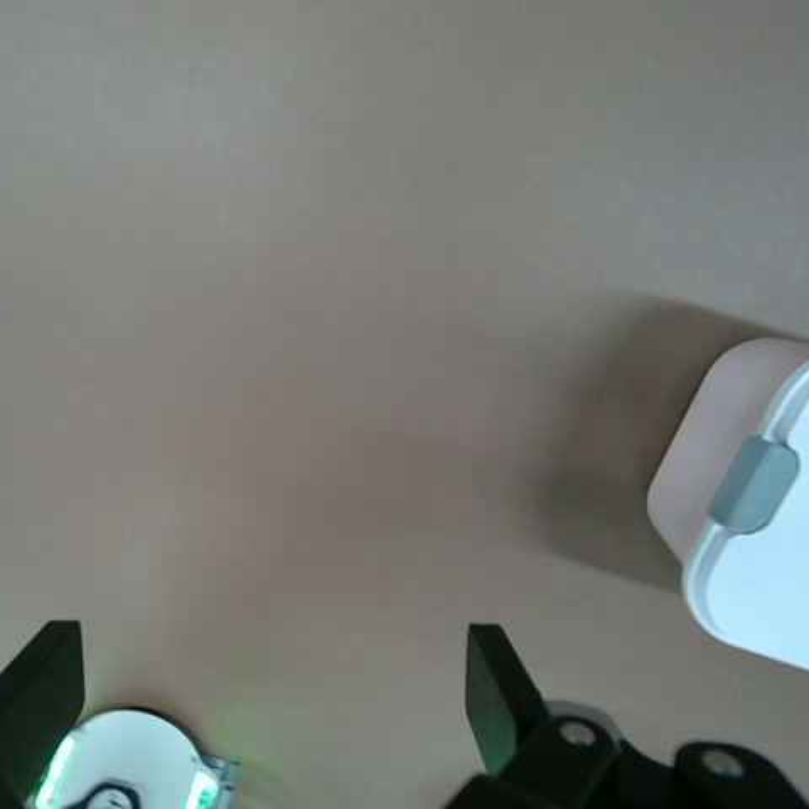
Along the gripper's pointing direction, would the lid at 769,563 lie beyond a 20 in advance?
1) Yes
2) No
2
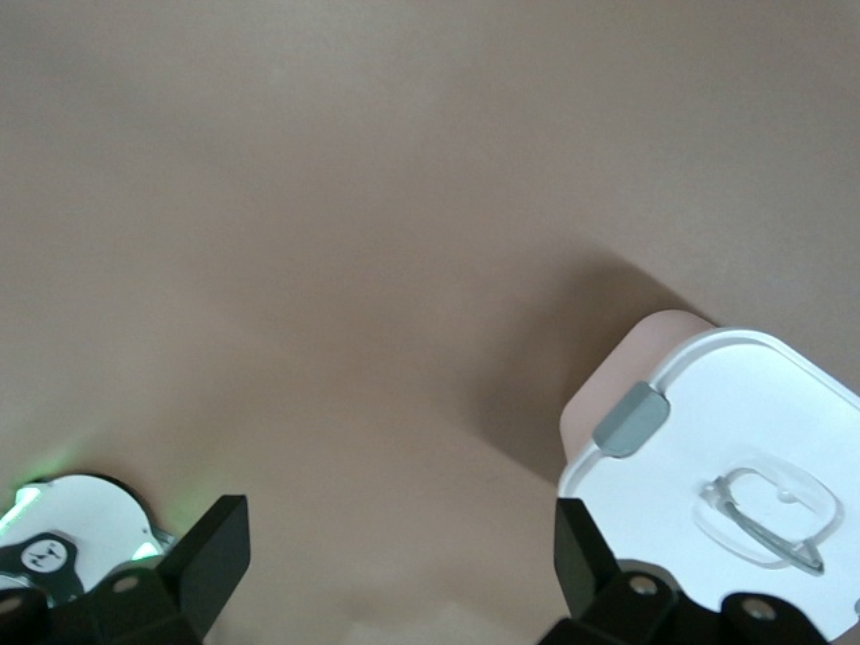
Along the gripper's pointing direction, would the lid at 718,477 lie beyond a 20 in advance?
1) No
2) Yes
1
